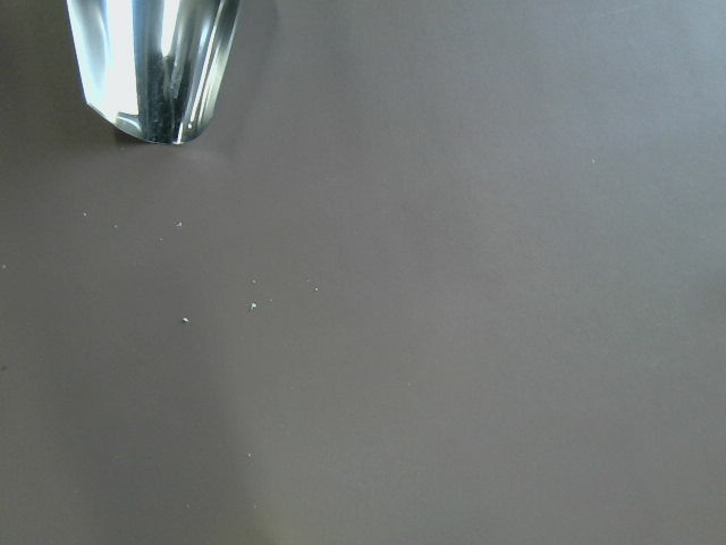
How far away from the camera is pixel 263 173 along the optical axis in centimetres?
30.9

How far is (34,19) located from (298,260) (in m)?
0.205

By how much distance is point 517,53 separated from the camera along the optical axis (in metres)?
0.318

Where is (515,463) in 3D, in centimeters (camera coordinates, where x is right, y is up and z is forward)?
(9.2, -11.8, 32.0)

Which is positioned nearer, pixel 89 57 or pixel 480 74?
pixel 89 57

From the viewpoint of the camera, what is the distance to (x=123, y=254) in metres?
0.305

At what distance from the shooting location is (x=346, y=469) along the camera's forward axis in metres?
0.314

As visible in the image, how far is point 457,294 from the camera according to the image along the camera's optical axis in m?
0.317

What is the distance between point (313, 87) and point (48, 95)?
0.152m

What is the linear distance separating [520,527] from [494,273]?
15.7 cm

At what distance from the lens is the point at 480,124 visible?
0.317m

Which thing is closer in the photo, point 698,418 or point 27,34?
point 27,34

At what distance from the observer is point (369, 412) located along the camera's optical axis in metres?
0.315

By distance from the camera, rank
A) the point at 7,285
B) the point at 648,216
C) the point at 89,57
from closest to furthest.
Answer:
the point at 89,57, the point at 7,285, the point at 648,216

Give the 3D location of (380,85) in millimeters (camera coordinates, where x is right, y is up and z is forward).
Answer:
(10, 110, 313)

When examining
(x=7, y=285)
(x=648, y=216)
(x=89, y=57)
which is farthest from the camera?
(x=648, y=216)

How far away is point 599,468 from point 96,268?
0.325 m

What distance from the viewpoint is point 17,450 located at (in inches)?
11.90

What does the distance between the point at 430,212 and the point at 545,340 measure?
105 millimetres

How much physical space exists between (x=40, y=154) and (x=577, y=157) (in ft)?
1.042

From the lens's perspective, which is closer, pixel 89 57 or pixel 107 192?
pixel 89 57

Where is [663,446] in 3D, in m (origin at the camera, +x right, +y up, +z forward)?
(0.186, -0.110, 0.326)

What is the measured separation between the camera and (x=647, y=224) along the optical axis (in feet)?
1.062
